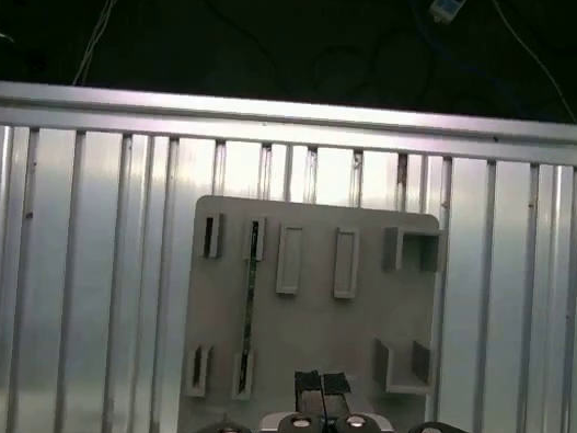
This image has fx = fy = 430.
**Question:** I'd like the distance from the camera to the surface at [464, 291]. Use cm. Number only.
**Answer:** 37.6

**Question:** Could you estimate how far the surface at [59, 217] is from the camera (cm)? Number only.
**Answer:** 36.8

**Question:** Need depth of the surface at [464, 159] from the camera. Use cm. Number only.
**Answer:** 38.1

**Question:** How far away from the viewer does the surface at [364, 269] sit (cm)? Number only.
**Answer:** 36.6

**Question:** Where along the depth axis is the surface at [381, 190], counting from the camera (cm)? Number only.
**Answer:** 37.8

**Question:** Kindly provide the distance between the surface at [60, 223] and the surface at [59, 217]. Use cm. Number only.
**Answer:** 0.5

